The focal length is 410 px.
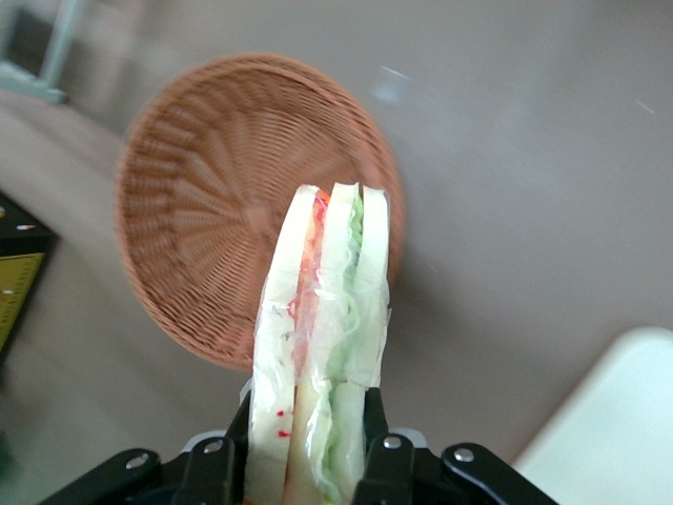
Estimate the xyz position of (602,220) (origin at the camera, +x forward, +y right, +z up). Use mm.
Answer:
(355, 230, 33)

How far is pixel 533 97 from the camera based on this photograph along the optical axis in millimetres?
355

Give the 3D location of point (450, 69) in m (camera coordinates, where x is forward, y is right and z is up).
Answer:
(0.367, 0.101, 0.170)

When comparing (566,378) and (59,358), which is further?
(59,358)

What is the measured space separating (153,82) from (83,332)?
12.29 inches

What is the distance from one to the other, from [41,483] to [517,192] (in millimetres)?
704

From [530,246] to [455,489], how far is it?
31.4cm

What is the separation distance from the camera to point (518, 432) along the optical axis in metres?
0.391

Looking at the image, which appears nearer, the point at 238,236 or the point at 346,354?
the point at 346,354

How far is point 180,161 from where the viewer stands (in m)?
0.413

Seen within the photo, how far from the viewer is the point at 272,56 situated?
1.119 feet

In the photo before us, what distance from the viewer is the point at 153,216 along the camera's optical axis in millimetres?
414

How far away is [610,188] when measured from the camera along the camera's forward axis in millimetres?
350

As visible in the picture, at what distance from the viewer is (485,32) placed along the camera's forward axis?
1.171 feet

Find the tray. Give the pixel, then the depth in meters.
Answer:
[616, 421], 0.367 meters

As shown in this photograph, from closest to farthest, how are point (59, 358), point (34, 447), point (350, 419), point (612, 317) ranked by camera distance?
point (350, 419), point (612, 317), point (59, 358), point (34, 447)

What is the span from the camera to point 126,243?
1.296 ft

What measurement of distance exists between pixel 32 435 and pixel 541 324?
65.2cm
